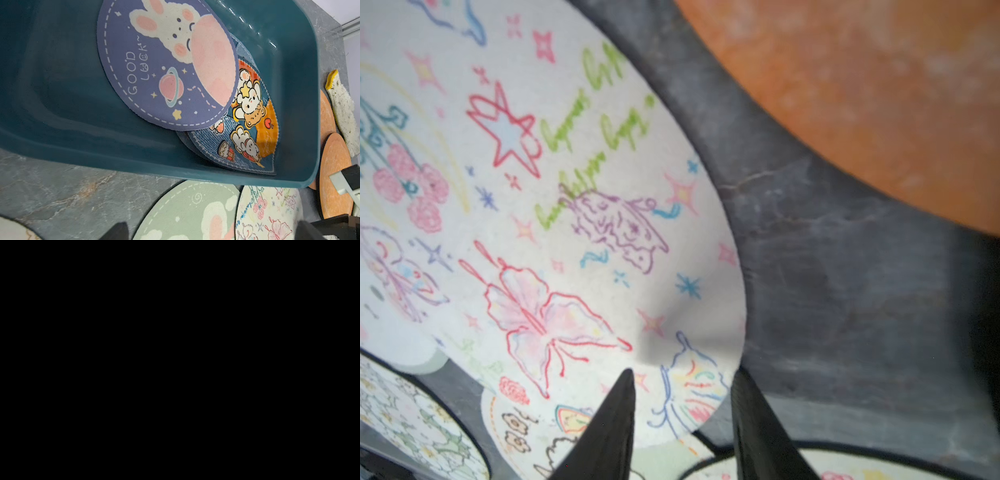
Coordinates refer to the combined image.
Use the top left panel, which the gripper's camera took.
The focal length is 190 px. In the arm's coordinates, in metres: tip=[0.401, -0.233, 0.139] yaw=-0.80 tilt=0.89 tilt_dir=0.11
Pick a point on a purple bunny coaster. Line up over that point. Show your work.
Purple bunny coaster: pixel (162, 56)
Where the gripper would land: (135, 199)
Error right in the image: about 0.015 m
Error up in the image: about 0.142 m
Image right, in the arm's axes = (cos(yaw), sin(yaw)) = (cos(-0.80), sin(-0.80)) = (0.697, -0.717)
Image up, in the arm's axes = (-sin(yaw), cos(yaw)) = (0.717, 0.697)
Move = error right * image right + error up * image up = 0.015 * (0.697, -0.717) + 0.142 * (0.717, 0.697) = (0.112, 0.088) m
New position = tip + move = (0.401, -0.233) + (0.112, 0.088) = (0.513, -0.145) m
Length of the move = sqrt(0.112^2 + 0.088^2) = 0.142 m
Lined up before moving (within 0.02 m)? 0.142 >= 0.02, so no
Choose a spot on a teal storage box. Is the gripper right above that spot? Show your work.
Teal storage box: pixel (22, 77)
Where the gripper would land: (135, 199)
Error right in the image: about -0.094 m
Error up in the image: about 0.097 m
Image right, in the arm's axes = (cos(yaw), sin(yaw)) = (cos(-0.80), sin(-0.80)) = (0.697, -0.717)
Image up, in the arm's axes = (-sin(yaw), cos(yaw)) = (0.717, 0.697)
Move = error right * image right + error up * image up = -0.094 * (0.697, -0.717) + 0.097 * (0.717, 0.697) = (0.004, 0.135) m
New position = tip + move = (0.401, -0.233) + (0.004, 0.135) = (0.405, -0.098) m
Length of the move = sqrt(0.004^2 + 0.135^2) = 0.135 m
Lined up (within 0.02 m)? 0.135 >= 0.02, so no
